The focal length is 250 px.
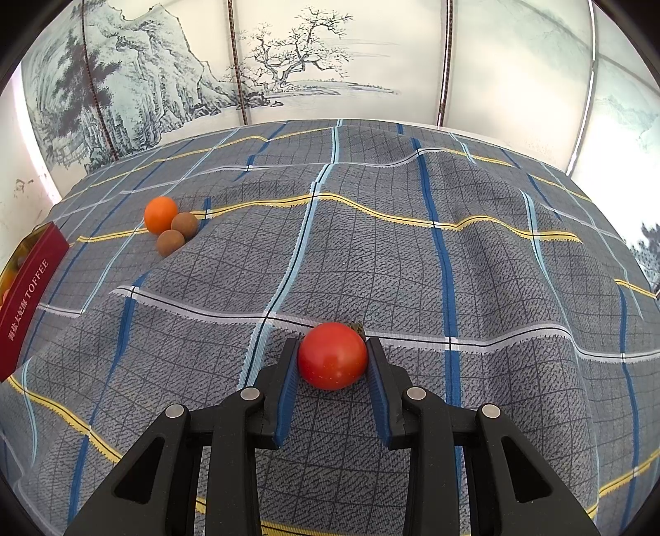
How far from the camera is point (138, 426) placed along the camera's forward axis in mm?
94

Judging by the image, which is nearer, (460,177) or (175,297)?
(175,297)

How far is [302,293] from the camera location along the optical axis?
0.15m

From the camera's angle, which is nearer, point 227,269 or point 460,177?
point 227,269

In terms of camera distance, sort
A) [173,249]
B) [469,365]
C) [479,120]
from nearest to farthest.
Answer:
[469,365], [173,249], [479,120]

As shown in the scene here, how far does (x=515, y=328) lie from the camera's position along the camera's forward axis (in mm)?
115

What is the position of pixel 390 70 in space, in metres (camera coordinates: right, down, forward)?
(0.135, -0.473, 0.416)

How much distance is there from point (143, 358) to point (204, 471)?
8.0cm

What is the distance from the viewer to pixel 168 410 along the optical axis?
6.3 centimetres

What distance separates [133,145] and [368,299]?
867 mm

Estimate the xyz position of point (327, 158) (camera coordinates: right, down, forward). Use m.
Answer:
(-0.005, -0.148, 0.287)

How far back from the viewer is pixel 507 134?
0.46 metres

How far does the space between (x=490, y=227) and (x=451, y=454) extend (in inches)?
6.88

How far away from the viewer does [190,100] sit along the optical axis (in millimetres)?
473

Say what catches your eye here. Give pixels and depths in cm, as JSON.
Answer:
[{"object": "red tomato", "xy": [332, 355], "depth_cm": 10.2}]

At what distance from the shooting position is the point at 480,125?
0.46 m

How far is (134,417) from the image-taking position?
97 millimetres

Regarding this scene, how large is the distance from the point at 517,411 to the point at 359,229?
0.16 meters
